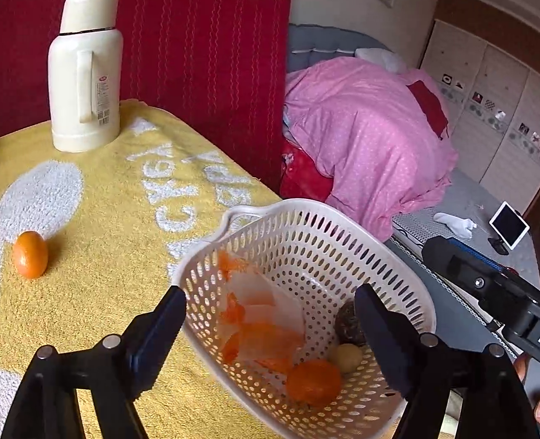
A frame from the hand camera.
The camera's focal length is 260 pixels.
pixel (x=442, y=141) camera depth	140.3 cm
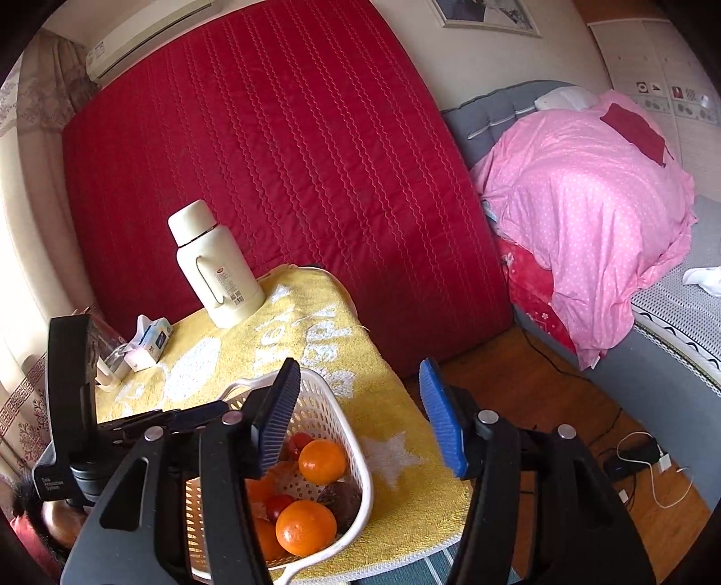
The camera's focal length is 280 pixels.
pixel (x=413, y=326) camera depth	110.3 cm
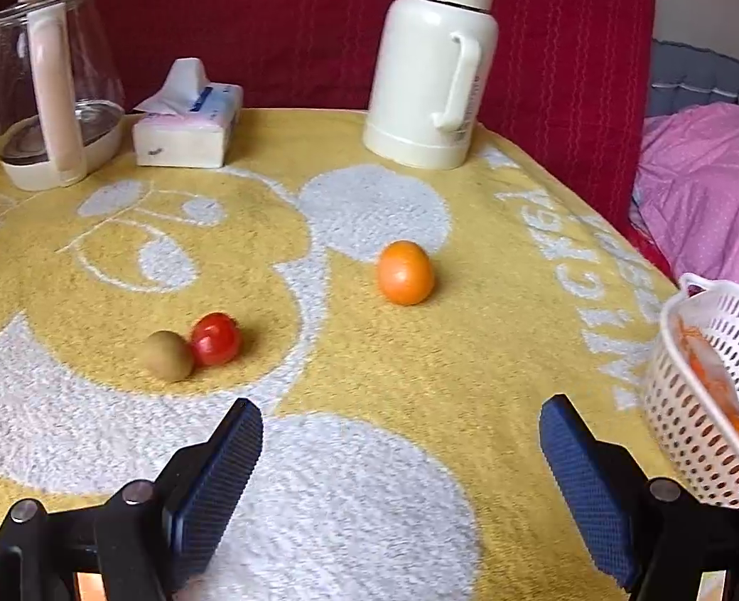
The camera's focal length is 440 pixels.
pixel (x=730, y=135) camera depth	103.4 cm
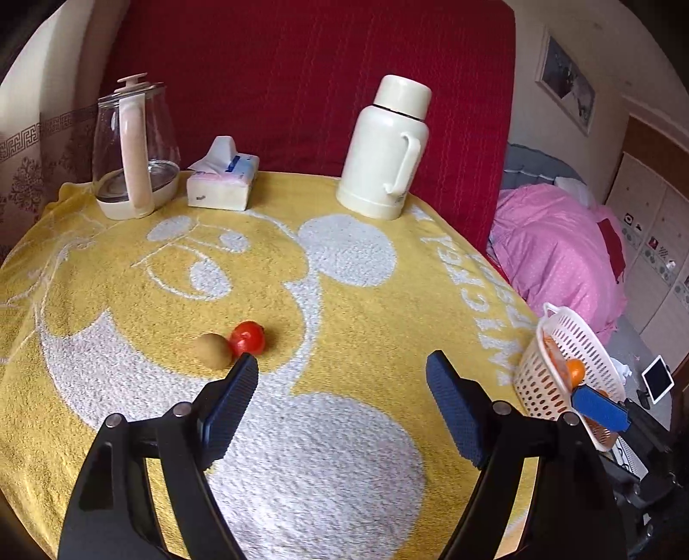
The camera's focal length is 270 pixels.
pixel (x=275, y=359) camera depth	20.4 cm
